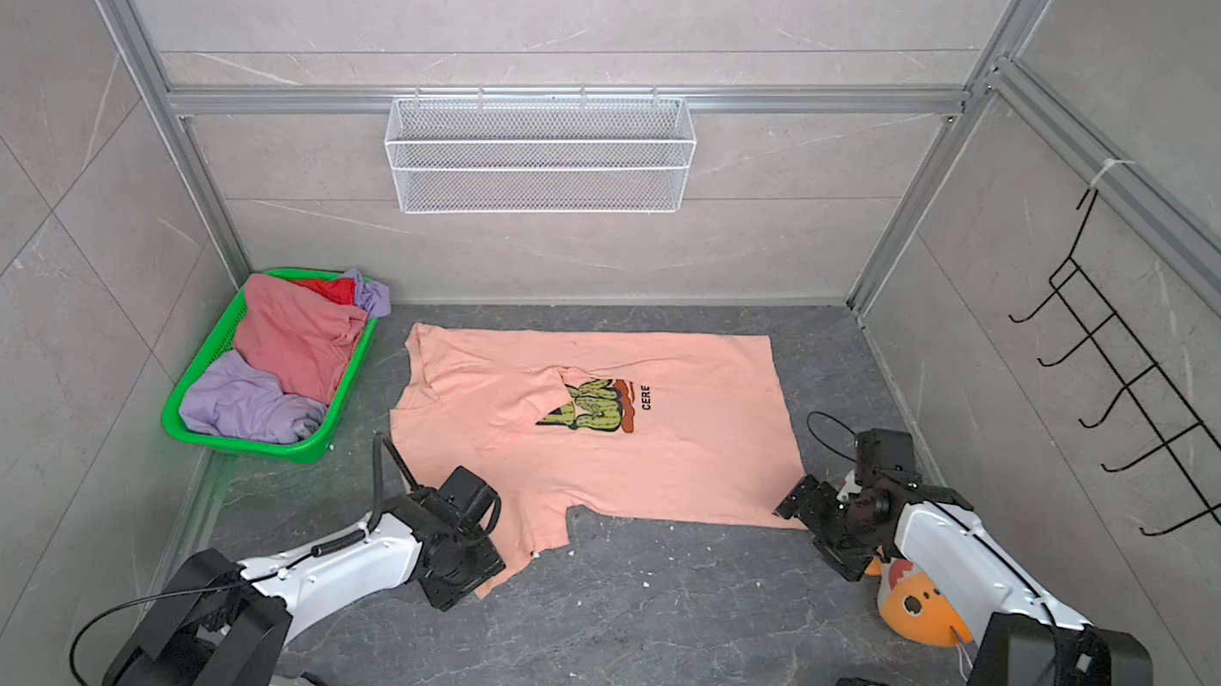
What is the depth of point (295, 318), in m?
1.057
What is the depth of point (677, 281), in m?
1.233
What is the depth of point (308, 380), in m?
1.057
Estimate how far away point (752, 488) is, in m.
0.985
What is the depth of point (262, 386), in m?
1.028
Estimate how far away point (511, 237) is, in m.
1.150
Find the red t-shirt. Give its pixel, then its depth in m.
(343, 290), 1.077 m
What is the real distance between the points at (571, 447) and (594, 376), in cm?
14.9
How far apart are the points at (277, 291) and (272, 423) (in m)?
0.250
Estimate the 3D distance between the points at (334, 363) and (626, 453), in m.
0.499
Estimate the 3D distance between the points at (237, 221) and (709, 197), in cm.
83.1
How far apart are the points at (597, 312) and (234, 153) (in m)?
0.684
